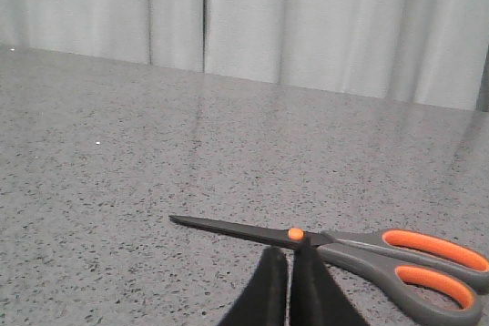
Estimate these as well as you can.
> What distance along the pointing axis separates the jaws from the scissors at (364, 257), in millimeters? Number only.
130
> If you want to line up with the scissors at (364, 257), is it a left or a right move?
right
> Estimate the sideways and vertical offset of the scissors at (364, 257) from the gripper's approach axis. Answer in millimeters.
right: 45, down: 80
